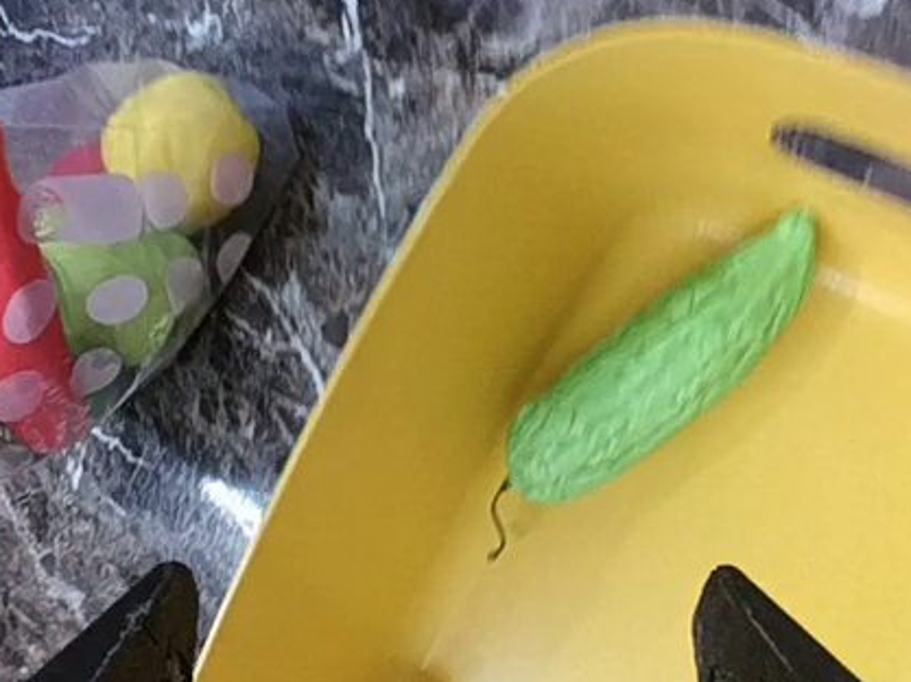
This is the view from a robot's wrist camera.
Someone directly behind the camera, looking where it looks, wants to face the red pepper near 25,361. Should they turn left or right? Answer in JSON.
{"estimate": "left"}
Which direction, left or right, must x grow across the image so that the green fruit near 695,344 gets a larger x than the red pepper near 25,361? Answer in JSON.
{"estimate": "right"}
Should a rope on the green fruit near 695,344 be pulled leftwards to centre it in the frame? Answer in JSON.
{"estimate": "yes"}
